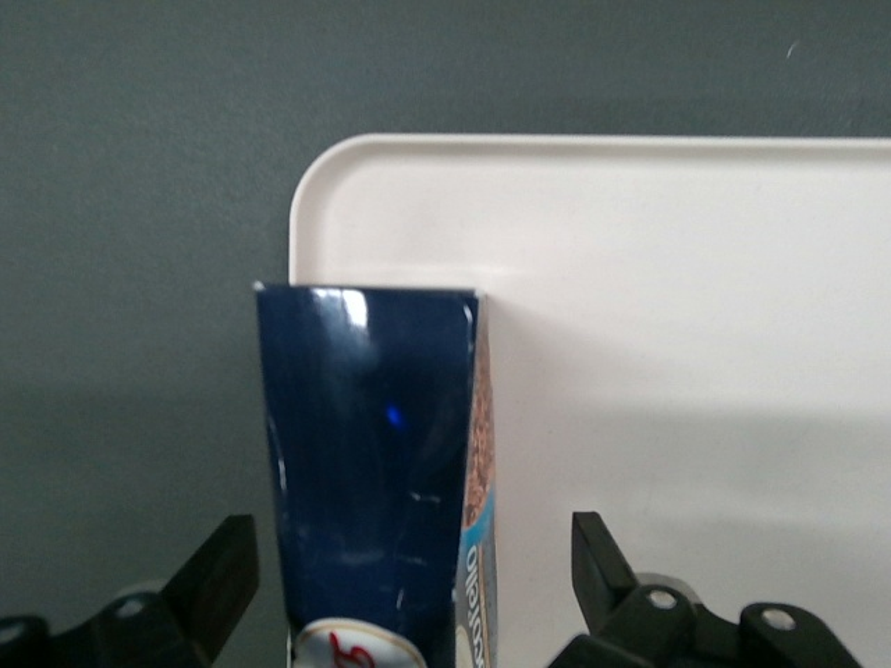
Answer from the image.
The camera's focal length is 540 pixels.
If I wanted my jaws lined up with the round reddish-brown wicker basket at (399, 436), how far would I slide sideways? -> not in frame
At which pixel can you see the tray, and how far away, in m? -> (668, 306), 0.191 m
